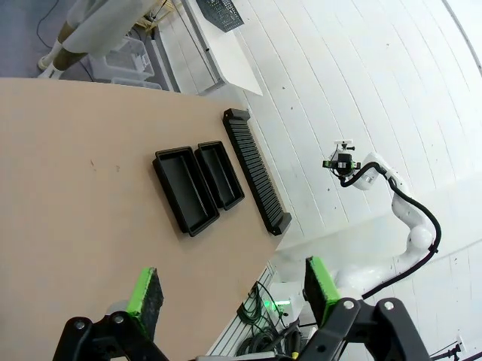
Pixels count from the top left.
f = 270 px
Check the length of the tray seen at (176, 167). I need it in cm. A rough figure will do. 19
